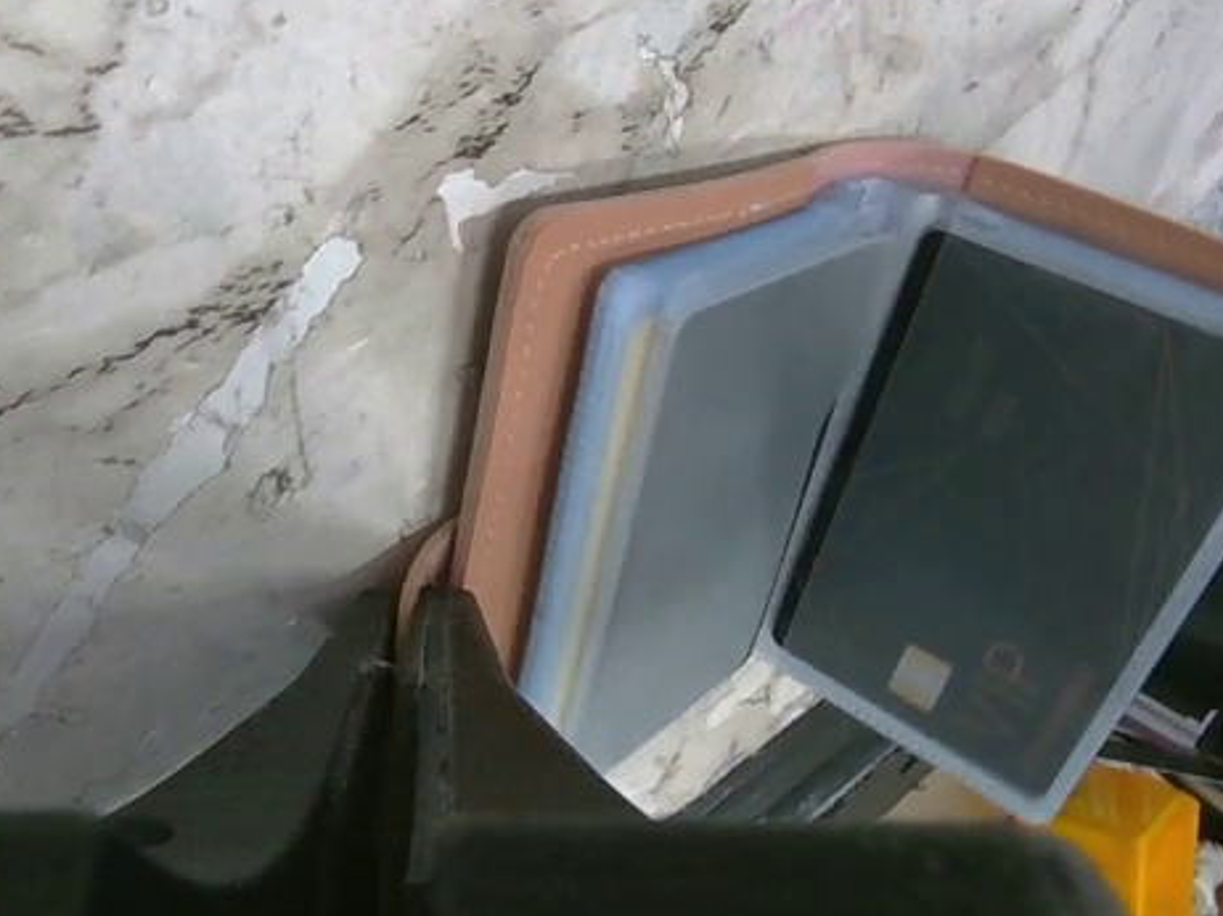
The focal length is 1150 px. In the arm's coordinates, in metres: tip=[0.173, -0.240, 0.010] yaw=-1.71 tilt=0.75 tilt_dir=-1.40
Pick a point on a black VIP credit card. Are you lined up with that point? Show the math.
Black VIP credit card: pixel (1065, 422)
Spot straight below the gripper: (388, 597)
Gap right in the image ≈ 0.099 m
Gap up in the image ≈ 0.005 m
Image right, in the arm's axes = (cos(yaw), sin(yaw)) = (cos(-1.71), sin(-1.71)) = (-0.139, -0.990)
Image up, in the arm's axes = (-sin(yaw), cos(yaw)) = (0.990, -0.139)
Move = gap right × image right + gap up × image up = 0.099 × (-0.139, -0.990) + 0.005 × (0.990, -0.139) = (-0.009, -0.099) m
Goal = tip + move = (0.173, -0.240) + (-0.009, -0.099) = (0.164, -0.339) m
Length of the move = √((-0.009)² + (-0.099)²) = 0.099 m
Lined up (within 0.02 m)? 0.099 ≥ 0.02, so no
